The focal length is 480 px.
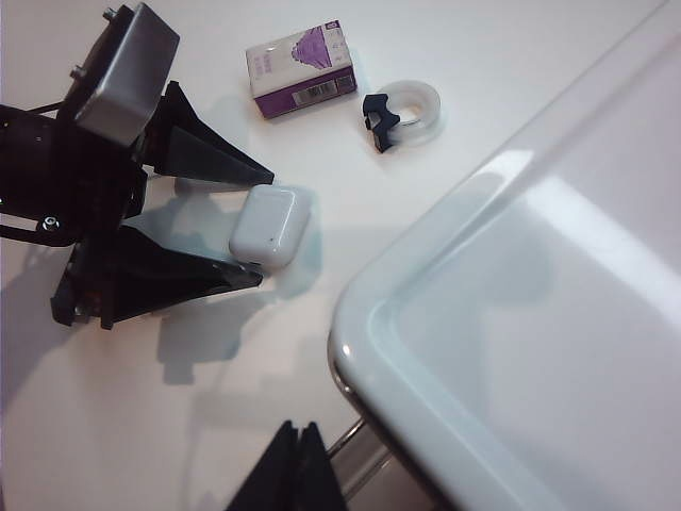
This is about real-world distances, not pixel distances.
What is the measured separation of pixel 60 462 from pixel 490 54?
0.374 metres

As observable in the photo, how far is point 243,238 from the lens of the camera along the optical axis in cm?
28.9

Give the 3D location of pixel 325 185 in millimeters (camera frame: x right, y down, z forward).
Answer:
(-14, -46, 321)

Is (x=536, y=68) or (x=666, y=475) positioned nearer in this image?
(x=666, y=475)

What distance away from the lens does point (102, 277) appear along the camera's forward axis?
22.8 centimetres

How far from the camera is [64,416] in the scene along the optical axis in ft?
0.927

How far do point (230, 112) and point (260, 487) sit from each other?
342 mm

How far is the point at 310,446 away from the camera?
0.089 m

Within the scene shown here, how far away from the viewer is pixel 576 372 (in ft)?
0.697

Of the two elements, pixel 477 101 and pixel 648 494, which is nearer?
pixel 648 494

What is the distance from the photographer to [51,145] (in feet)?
0.749

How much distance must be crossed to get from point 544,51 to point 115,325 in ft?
1.106

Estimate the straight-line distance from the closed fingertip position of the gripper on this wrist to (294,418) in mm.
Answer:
164

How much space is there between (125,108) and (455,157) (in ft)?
0.644

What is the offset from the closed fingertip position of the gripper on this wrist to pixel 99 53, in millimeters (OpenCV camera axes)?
(-85, -113, 88)

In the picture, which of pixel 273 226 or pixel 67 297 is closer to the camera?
pixel 67 297

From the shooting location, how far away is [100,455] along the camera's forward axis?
0.873ft

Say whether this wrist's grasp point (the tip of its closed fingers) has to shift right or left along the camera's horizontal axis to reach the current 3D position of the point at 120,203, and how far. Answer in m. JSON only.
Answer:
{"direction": "left", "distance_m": 0.099}

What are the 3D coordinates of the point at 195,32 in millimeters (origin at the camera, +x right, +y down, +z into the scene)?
(-137, -201, 440)

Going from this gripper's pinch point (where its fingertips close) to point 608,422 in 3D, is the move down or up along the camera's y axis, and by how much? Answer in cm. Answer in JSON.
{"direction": "down", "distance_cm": 3.4}

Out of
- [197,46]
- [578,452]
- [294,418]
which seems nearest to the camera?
[578,452]

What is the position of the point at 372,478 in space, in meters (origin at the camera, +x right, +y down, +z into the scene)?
(0.012, 0.105, 0.228)

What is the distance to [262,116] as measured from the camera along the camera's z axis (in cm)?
36.7

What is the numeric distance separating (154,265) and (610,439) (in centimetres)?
21.9

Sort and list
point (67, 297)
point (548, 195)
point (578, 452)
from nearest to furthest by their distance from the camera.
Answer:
point (578, 452) < point (67, 297) < point (548, 195)

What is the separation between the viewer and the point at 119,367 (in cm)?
29.0

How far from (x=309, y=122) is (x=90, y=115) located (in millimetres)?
183
